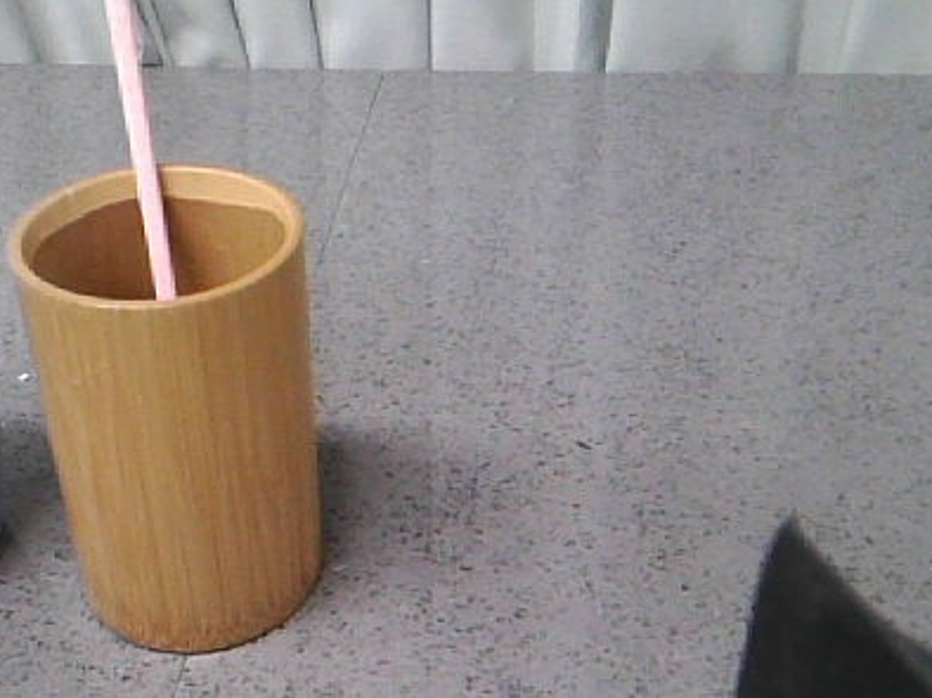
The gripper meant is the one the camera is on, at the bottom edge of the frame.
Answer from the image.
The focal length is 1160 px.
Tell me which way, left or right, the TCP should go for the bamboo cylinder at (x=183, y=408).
I'd say left.

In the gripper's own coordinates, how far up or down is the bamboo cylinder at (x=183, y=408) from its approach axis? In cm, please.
Go 5.3 cm down.

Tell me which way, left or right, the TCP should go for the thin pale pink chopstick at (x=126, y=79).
I'd say left.

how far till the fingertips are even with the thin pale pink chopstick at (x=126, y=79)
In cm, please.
24.8 cm forward.

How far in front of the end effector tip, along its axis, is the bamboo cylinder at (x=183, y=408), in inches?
Close to 7.4 in.

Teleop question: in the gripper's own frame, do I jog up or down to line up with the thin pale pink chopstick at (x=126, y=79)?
Shift up.

